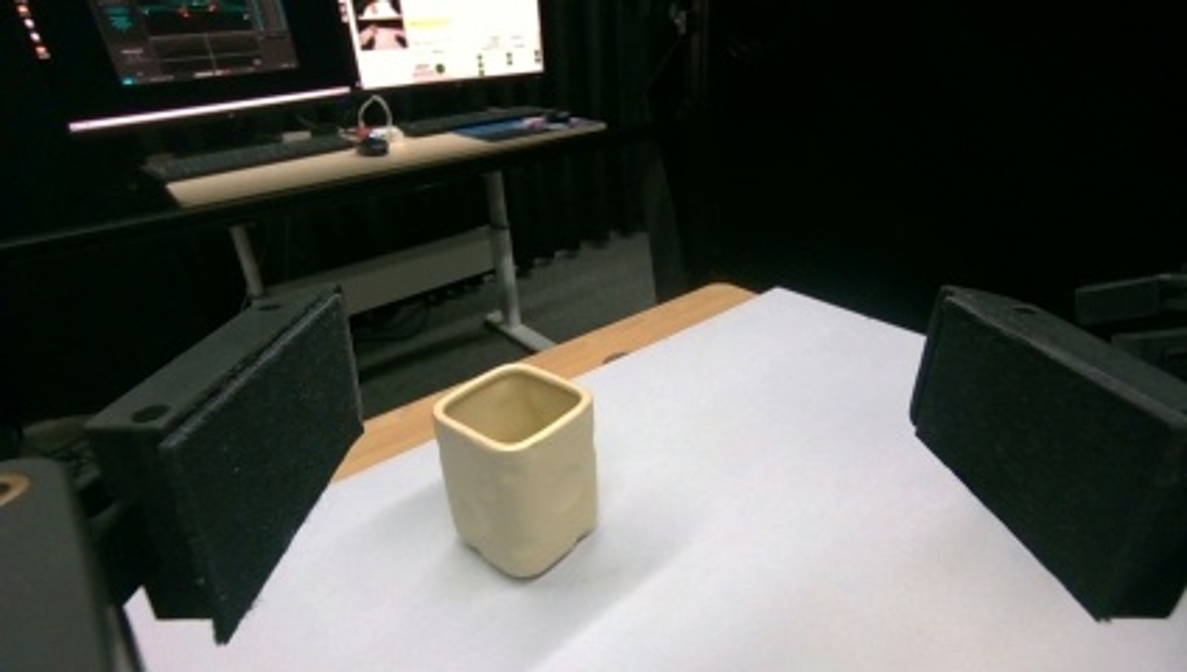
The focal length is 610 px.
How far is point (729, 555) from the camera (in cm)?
39.9
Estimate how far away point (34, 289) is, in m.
1.515
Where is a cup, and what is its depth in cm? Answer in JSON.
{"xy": [513, 421], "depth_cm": 42.7}
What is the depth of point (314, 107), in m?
1.625
